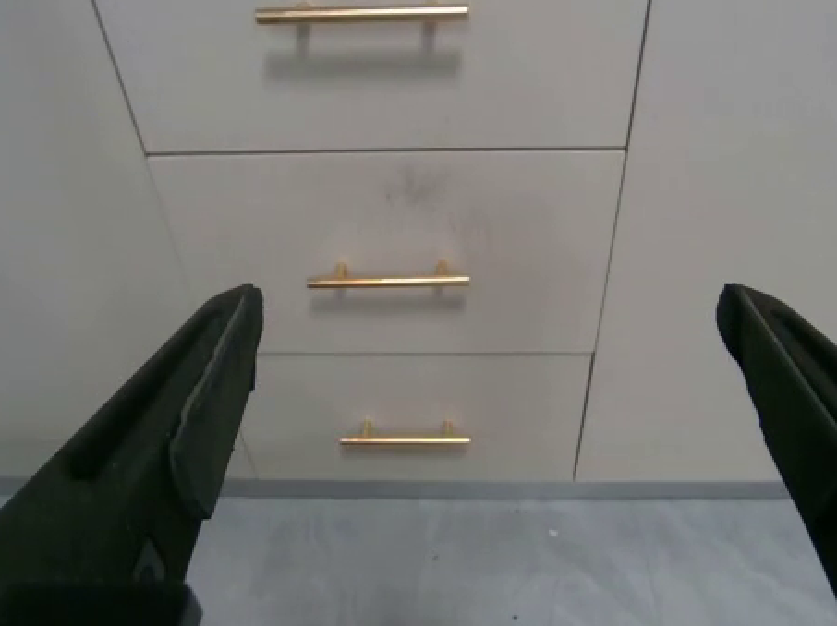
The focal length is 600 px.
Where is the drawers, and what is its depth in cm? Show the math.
Location: (388, 242)
Edge pixels: (183, 253), (605, 253)
Span in pixels = 605 - 183 = 422 px
True span ≈ 40.6 cm
Distance = focal length · true span / span in pixels = 600 · 40.6 / 422 = 57.7 cm
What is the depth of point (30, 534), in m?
0.069
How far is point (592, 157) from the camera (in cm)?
51.3
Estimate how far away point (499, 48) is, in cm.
45.8
